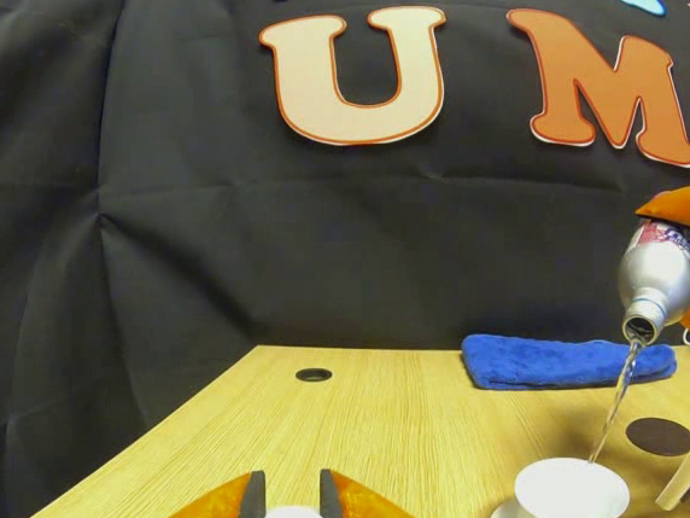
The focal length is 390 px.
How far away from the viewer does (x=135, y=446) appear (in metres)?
0.310

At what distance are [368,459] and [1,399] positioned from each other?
51.5 cm

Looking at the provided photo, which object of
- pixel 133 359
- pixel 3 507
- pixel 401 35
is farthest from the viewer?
pixel 133 359

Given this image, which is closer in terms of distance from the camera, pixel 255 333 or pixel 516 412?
pixel 516 412

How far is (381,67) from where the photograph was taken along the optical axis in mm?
581

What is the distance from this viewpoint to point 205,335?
0.669 metres

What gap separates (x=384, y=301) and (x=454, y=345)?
0.507 feet

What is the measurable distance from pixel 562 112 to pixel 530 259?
0.288 m

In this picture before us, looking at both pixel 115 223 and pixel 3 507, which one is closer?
pixel 3 507

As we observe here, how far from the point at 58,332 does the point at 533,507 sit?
2.178 feet

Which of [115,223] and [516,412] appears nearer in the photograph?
[516,412]

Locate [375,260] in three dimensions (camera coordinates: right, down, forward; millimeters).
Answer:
(51, 1, 639)

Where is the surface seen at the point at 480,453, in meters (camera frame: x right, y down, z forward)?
(0.146, 0.213, 0.327)

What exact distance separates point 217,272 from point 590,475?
626 mm

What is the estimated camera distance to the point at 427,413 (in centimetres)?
43.2

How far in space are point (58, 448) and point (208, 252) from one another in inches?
18.66

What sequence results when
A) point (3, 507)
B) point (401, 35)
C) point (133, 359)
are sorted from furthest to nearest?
1. point (133, 359)
2. point (401, 35)
3. point (3, 507)

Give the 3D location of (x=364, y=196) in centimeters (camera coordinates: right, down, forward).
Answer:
(3.4, -11.6, 62.2)

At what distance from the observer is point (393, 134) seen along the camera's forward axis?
0.596 meters

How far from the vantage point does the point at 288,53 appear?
59.5cm

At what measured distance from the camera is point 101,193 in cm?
60.7

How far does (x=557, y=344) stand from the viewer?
57.3 cm

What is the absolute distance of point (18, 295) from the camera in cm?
41.6
